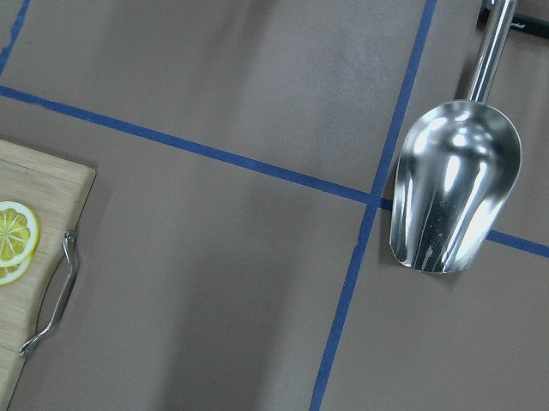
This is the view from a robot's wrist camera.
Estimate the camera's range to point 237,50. 15.4 inches, roughly.
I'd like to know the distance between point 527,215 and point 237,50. I get 12.3 inches.
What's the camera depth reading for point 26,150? 14.7 inches, roughly.
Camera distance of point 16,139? Around 15.4 inches.
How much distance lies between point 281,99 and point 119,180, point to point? They're about 6.8 inches apart.
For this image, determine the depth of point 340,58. Depth: 15.2 inches.
